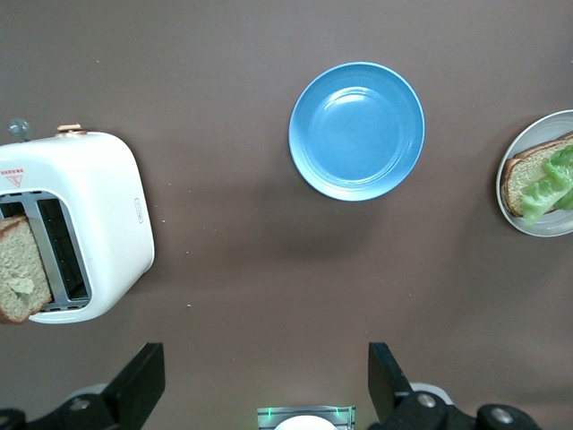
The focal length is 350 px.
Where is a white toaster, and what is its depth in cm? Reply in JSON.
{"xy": [74, 181], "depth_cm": 38.2}
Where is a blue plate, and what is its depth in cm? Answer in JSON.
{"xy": [356, 120], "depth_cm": 51.8}
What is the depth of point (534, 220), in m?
0.55
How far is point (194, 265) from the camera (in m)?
0.59
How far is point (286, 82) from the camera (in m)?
0.50
